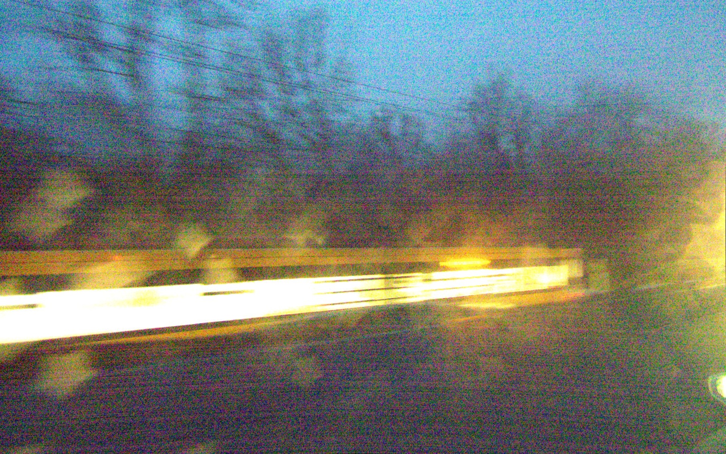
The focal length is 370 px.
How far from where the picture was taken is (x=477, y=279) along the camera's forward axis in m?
13.0

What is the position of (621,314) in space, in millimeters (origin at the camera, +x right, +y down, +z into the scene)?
(4681, 1487, 6830)

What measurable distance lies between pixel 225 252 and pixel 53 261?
379 cm

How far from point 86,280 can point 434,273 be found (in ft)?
35.3

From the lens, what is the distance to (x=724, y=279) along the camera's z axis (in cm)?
1283

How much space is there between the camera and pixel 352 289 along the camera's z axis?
408 inches

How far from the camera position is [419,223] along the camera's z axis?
104ft

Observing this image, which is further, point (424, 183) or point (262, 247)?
point (424, 183)

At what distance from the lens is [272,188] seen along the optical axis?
33.3 meters

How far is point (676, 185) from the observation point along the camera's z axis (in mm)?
21379

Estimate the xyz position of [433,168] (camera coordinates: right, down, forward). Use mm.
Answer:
(6172, -5347, 33836)

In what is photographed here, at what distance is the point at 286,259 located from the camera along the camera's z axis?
11.5 metres

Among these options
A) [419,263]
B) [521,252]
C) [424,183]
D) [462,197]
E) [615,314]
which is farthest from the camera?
[424,183]

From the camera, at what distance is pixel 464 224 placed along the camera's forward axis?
3288 centimetres

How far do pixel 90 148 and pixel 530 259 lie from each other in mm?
22938

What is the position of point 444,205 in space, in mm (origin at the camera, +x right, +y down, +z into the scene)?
(7037, -2079, 33374)

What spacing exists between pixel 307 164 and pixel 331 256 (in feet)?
71.8

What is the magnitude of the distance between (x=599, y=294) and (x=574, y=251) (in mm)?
11040

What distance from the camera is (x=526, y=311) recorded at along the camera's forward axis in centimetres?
720

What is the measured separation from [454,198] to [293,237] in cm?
2275

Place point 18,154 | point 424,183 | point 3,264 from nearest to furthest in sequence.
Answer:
point 3,264, point 18,154, point 424,183

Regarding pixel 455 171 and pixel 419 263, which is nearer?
pixel 419 263

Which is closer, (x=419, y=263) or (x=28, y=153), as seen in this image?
(x=419, y=263)
